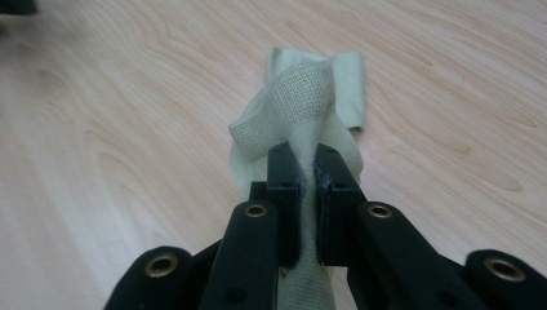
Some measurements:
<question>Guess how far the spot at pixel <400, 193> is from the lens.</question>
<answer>It's roughly 21.2 centimeters from the lens.</answer>
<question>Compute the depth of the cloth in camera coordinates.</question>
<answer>It's 9.6 centimeters away.</answer>
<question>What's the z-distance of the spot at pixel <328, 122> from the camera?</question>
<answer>Looks like 11.5 centimeters.</answer>
